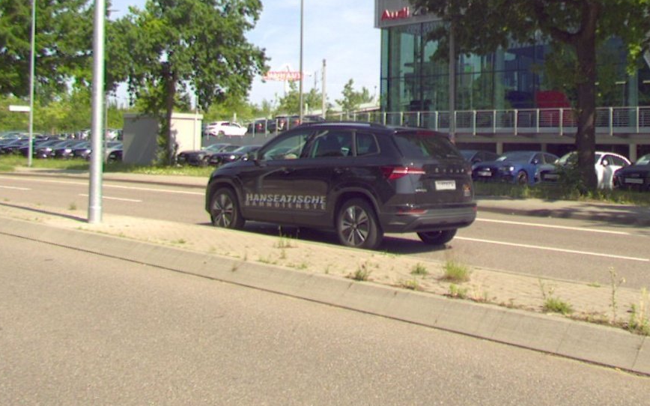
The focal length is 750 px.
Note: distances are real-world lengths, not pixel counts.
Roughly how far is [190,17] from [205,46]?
1.49m

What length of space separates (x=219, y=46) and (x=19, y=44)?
18.0 m

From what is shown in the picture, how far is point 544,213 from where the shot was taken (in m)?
8.63

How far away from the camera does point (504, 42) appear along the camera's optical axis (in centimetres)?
2390

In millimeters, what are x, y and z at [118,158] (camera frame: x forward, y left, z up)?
(42372, 11294, 2468)

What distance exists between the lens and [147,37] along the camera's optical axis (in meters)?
30.6

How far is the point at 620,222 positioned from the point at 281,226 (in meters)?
7.97

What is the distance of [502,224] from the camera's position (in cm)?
803

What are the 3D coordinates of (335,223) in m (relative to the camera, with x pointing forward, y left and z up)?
(9.25, -0.15, -0.23)

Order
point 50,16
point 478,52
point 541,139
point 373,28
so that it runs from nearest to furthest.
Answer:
1. point 478,52
2. point 541,139
3. point 50,16
4. point 373,28

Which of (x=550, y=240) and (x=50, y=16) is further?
(x=50, y=16)

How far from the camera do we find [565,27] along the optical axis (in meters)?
19.8

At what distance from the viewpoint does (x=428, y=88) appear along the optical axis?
229ft

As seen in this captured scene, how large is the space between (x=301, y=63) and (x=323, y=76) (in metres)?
40.1

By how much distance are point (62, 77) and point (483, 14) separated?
3439cm

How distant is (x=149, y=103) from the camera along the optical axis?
3362 centimetres

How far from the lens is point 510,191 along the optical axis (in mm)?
8193

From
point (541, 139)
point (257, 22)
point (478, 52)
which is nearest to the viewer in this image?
point (478, 52)

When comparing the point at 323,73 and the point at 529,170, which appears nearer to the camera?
the point at 529,170

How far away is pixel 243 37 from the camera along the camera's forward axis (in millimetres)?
31749

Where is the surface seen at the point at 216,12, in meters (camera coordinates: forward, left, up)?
(34.79, 5.03, 8.69)

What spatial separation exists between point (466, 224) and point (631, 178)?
14570 mm

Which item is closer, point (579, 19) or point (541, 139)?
point (579, 19)
